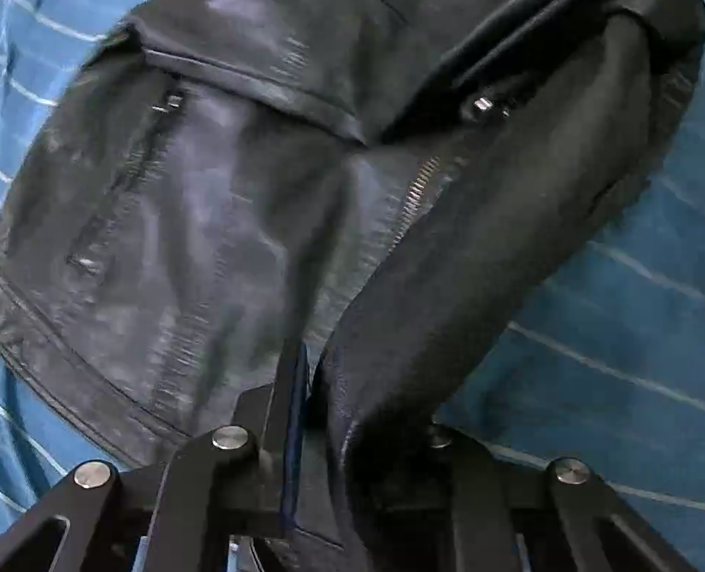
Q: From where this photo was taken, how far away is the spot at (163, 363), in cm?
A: 19.0cm.
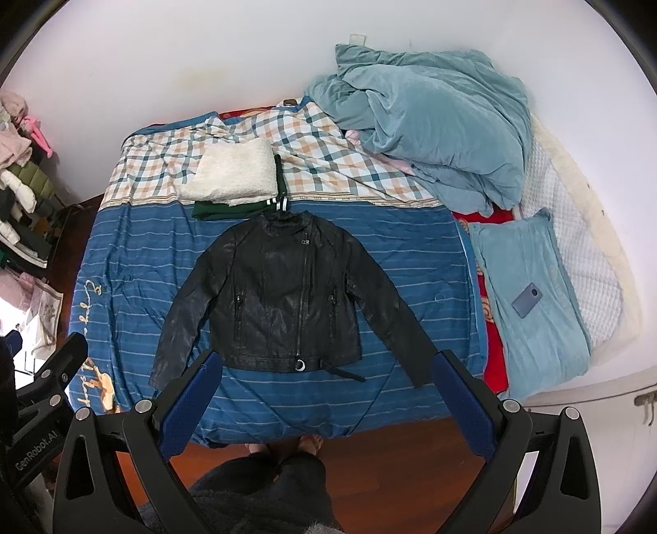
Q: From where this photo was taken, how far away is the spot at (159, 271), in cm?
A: 68.6cm.
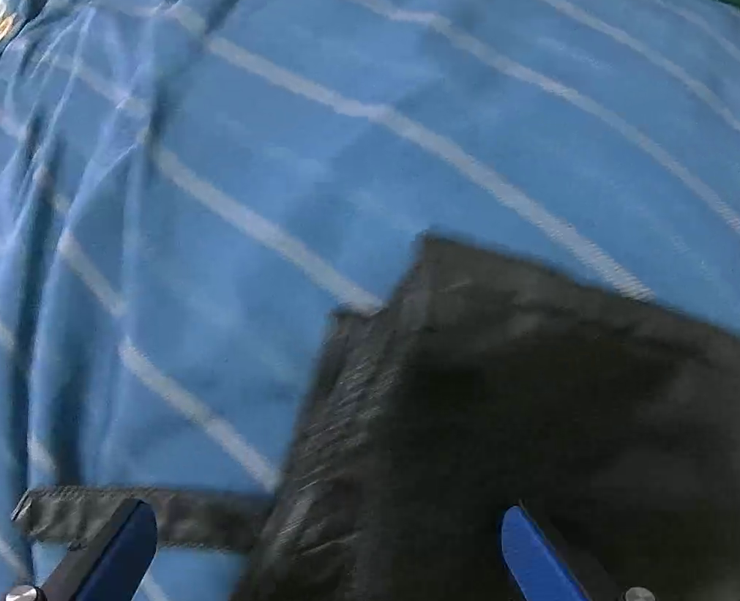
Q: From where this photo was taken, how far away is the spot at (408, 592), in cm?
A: 11.5cm.
